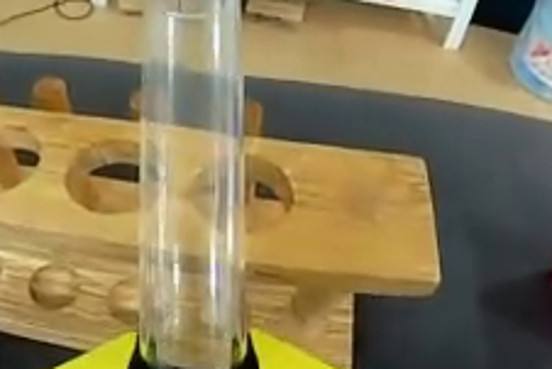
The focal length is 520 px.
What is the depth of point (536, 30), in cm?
132.1
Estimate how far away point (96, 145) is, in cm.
12.2
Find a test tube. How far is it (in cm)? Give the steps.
Location: (191, 86)
Opposite edges: (147, 360), (238, 360)
Size in pixels = 238 − 147 = 91 px
Actual size ≈ 1.8 cm
Depth = focal length × actual size / size in pixels = 520 × 1.8 / 91 = 10.3 cm
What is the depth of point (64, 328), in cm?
16.1
